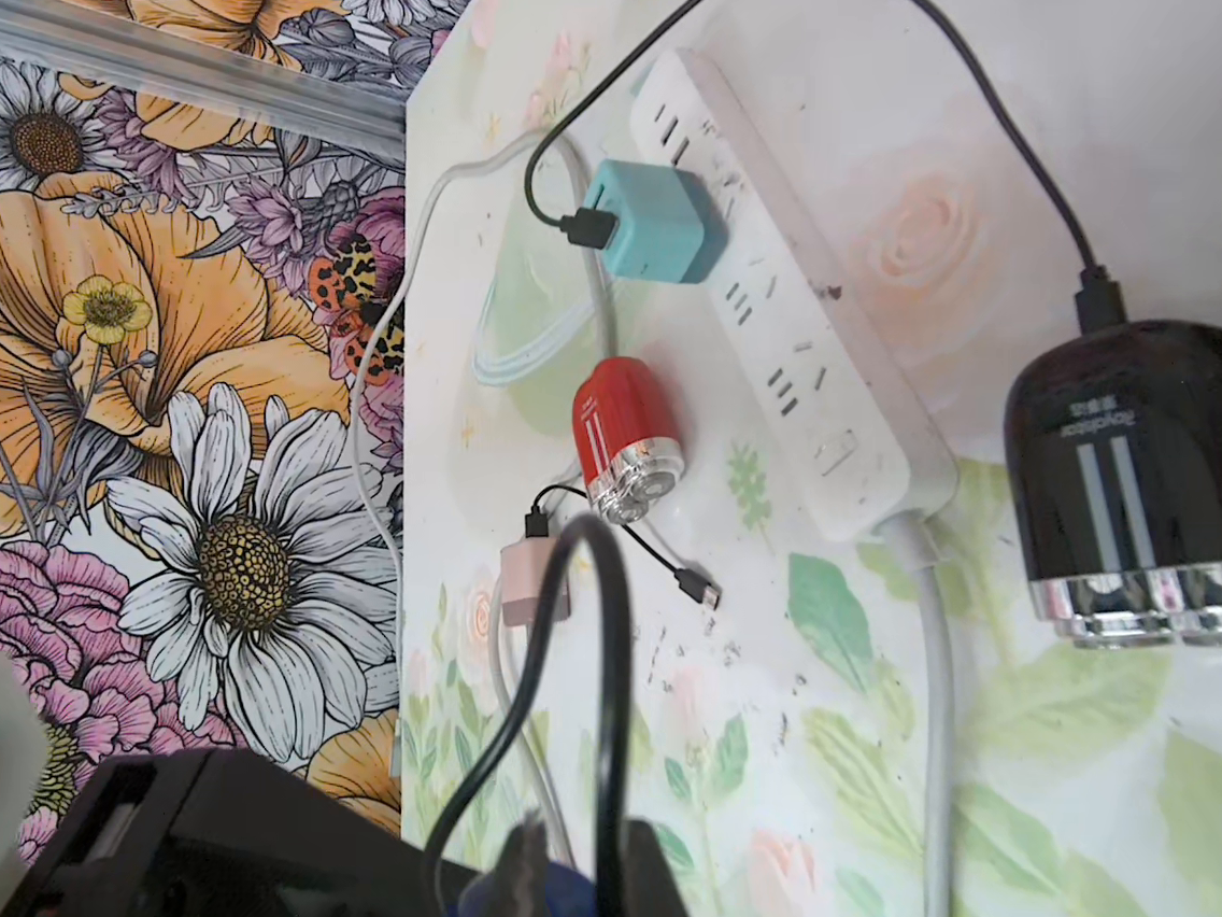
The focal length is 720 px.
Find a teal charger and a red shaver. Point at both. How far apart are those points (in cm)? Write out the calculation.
Teal charger: at (653, 222), depth ≈ 26.9 cm
Red shaver: at (621, 436), depth ≈ 33.2 cm
Gap across the image ≈ 7.5 cm
Depth gap = 33.2 - 26.9 = 6.3 cm
Total distance = sqrt(gap across the image^2 + depth gap^2) = sqrt(7.5^2 + 6.3^2) = 9.8 cm
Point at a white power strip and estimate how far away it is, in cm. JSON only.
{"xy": [783, 312], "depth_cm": 26.1}
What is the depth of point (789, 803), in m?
0.281
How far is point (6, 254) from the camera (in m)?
0.622
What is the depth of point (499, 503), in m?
0.510
